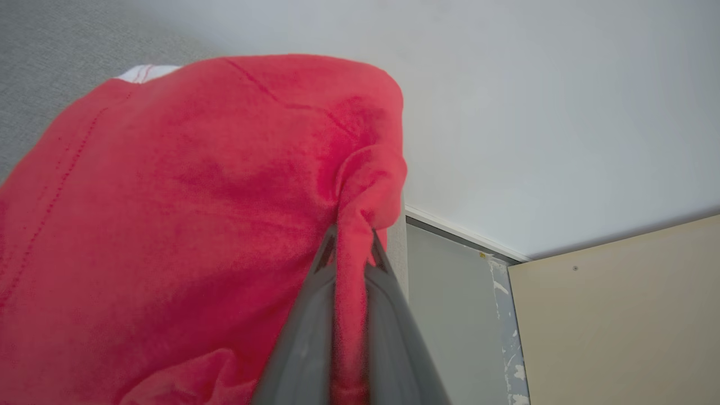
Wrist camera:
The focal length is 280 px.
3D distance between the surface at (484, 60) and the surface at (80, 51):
16.5 inches
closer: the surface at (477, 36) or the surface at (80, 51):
The surface at (80, 51)
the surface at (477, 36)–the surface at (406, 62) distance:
3.6 inches
